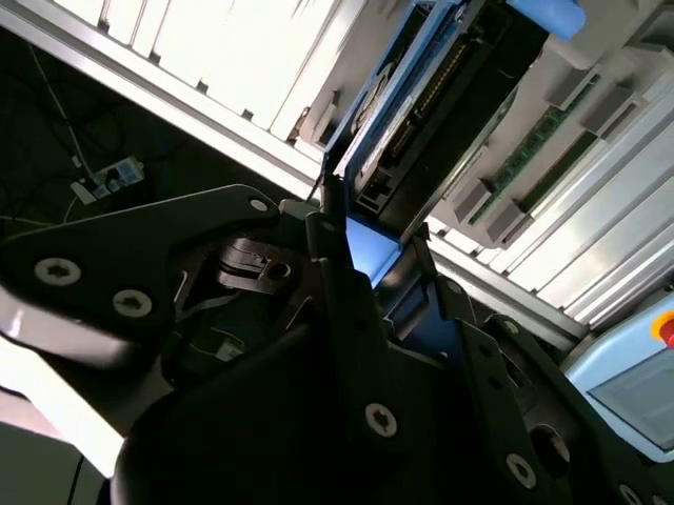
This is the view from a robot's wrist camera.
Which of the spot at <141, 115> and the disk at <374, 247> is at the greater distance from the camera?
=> It's the spot at <141, 115>.
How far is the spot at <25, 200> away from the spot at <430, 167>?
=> I get 1532 mm.
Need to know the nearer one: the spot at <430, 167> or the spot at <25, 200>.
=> The closer one is the spot at <430, 167>.
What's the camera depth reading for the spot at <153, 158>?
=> Close to 1209 mm.
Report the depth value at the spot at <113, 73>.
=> Roughly 318 mm from the viewpoint.
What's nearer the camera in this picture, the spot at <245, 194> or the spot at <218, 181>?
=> The spot at <245, 194> is closer.
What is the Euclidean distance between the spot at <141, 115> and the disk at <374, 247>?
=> roughly 1214 mm
